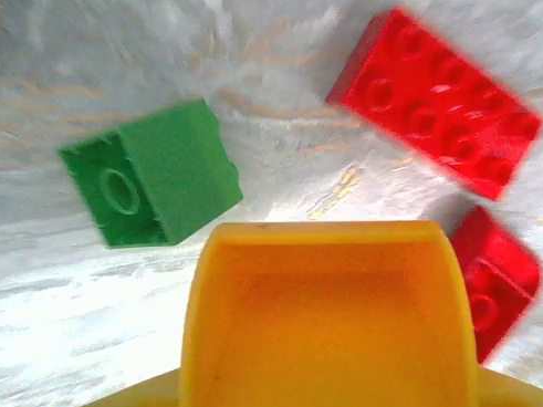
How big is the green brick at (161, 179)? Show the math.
Actual size ≈ 4.1 cm
Endpoints: (89, 207), (226, 155)
Apparent size = √((226 − 89)² + (207 − 155)²) = 147 px
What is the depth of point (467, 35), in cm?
14.6
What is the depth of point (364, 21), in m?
0.137
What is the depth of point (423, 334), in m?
0.068
